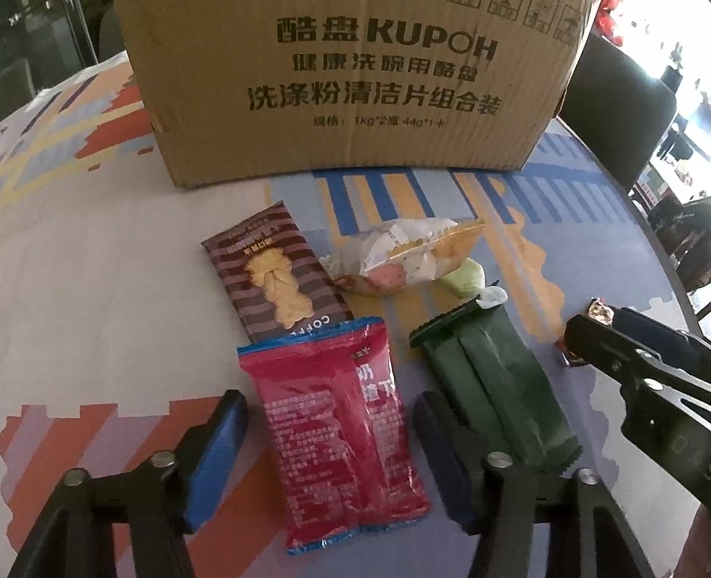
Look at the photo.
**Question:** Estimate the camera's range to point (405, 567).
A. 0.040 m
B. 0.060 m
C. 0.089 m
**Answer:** C. 0.089 m

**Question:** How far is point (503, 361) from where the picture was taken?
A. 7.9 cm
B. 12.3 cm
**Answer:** B. 12.3 cm

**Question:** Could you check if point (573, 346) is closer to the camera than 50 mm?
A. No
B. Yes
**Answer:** A. No

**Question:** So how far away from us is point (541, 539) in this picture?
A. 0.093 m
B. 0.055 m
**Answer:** A. 0.093 m

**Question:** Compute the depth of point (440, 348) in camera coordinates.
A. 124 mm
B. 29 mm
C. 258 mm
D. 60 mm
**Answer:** A. 124 mm

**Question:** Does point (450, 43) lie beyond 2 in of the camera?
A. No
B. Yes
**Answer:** B. Yes

